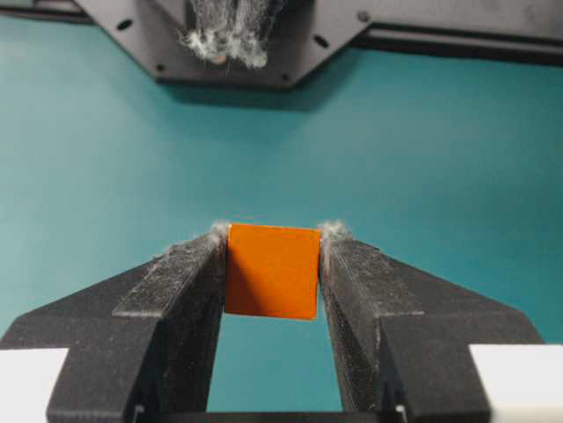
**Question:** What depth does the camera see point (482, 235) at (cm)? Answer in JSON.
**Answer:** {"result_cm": 34.7}

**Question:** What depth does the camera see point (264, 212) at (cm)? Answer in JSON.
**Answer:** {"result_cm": 33.6}

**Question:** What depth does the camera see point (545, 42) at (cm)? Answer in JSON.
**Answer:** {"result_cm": 39.3}

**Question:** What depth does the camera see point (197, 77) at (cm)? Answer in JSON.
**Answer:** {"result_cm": 34.4}

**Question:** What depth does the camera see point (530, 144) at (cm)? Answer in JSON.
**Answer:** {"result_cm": 37.6}

